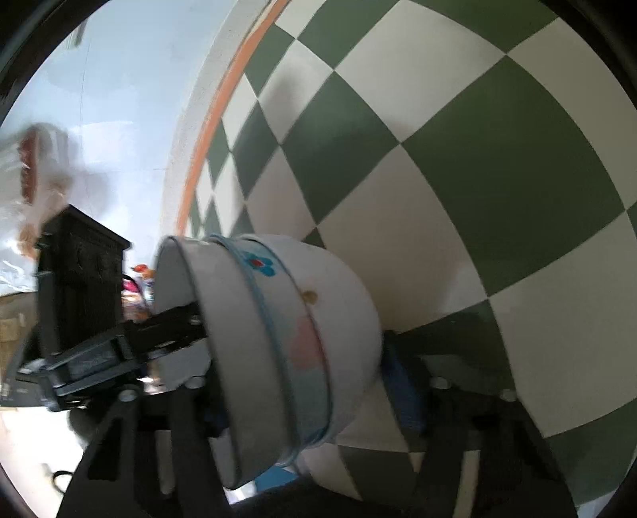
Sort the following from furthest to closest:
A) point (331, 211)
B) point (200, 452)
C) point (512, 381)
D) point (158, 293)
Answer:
1. point (331, 211)
2. point (158, 293)
3. point (512, 381)
4. point (200, 452)

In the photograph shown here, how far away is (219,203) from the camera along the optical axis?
0.28 meters

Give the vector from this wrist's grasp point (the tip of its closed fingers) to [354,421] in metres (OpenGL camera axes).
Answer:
(0.025, -0.070, -0.019)

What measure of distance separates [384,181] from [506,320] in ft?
0.28

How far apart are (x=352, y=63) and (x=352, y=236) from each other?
0.11 metres

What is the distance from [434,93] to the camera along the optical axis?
0.08 m

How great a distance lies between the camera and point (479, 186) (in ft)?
0.25

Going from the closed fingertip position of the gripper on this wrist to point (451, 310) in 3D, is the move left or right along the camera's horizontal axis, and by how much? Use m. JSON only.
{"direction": "right", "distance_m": 0.056}

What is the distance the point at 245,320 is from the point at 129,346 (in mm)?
57

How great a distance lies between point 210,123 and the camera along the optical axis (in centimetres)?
30.3

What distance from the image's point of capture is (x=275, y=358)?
6.4 cm

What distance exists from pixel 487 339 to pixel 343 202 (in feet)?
0.33

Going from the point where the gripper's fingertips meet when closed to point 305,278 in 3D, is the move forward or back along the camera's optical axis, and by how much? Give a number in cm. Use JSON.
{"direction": "back", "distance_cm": 4.6}

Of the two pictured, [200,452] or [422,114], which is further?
[422,114]

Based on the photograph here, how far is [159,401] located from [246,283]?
0.06m

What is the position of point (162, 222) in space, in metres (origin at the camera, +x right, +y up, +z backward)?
(-0.386, 0.117, -0.523)

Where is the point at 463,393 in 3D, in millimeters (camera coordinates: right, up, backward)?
(53, -45, -70)

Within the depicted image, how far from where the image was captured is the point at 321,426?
0.07m

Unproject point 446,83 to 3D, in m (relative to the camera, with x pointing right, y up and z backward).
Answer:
(0.057, 0.082, -0.075)

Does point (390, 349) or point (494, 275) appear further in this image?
point (390, 349)

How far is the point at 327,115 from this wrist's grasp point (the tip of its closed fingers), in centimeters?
13.2

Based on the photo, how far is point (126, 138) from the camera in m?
0.28

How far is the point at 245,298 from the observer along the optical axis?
67mm

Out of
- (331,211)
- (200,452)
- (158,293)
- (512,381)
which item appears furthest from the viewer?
(331,211)

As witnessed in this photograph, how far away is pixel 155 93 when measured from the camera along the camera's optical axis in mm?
241

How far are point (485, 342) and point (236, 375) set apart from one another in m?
0.09
